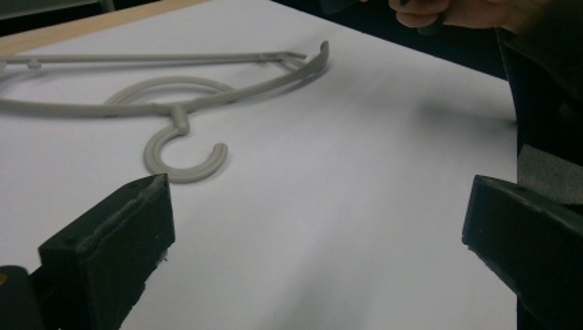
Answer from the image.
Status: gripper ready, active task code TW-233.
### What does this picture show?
A light grey clothes hanger lies on a white surface, seen between the two dark jaws of a gripper.

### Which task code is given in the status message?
TW-233

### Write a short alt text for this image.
Grey clothes hanger on a white surface in front of open gripper jaws.

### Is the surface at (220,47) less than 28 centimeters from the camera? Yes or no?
no

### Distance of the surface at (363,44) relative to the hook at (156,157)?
about 37.1 centimeters

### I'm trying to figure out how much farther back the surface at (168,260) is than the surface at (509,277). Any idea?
about 10.3 centimeters

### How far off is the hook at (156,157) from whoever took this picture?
about 23.3 centimeters

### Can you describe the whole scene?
A light grey clothes hanger rests on a white surface at the upper left, with its hook pointing toward the camera. Two dark gripper jaws reach in from the lower left and right. Part of a person's hand is visible at the top right against a dark background.

